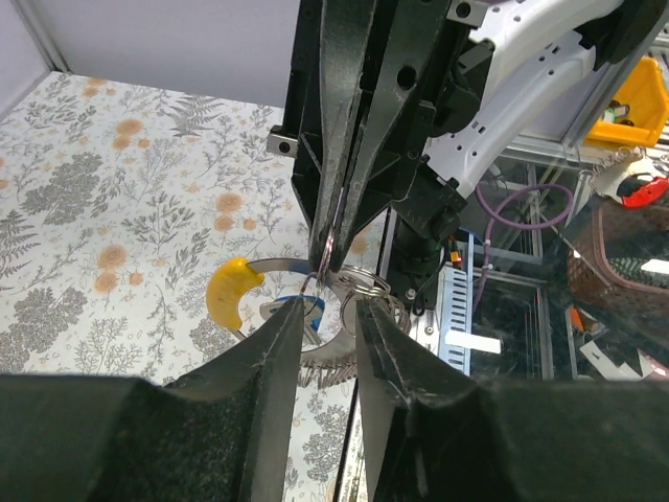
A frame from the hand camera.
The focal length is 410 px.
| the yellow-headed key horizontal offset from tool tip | 5 centimetres to the left |
